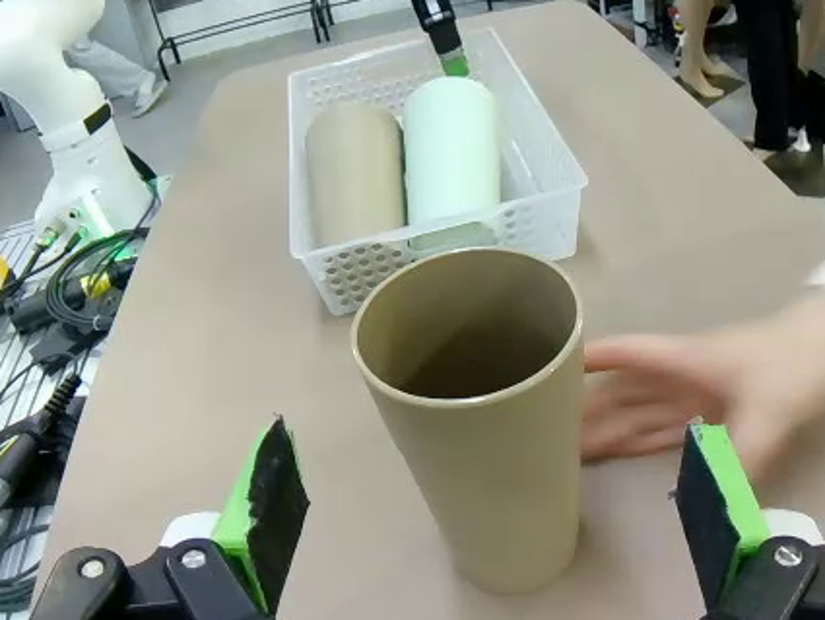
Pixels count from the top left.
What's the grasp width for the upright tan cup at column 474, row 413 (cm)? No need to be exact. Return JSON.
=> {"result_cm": 7}
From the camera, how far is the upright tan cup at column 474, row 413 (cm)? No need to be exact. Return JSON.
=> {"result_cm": 22}
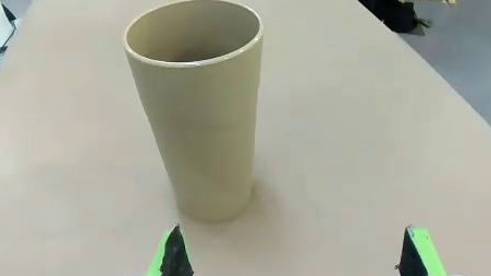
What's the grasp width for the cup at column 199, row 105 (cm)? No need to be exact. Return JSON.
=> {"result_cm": 7}
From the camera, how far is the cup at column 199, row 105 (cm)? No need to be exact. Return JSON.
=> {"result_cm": 22}
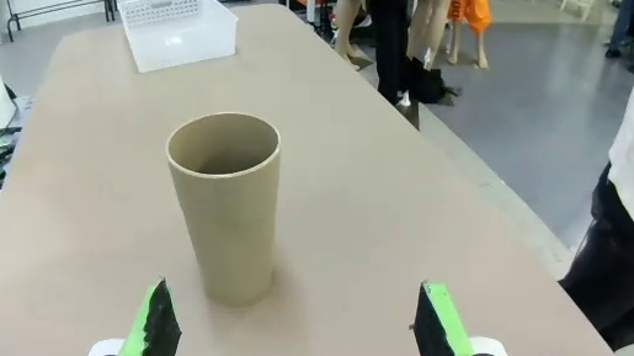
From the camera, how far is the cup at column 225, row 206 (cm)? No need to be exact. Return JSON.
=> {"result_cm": 31}
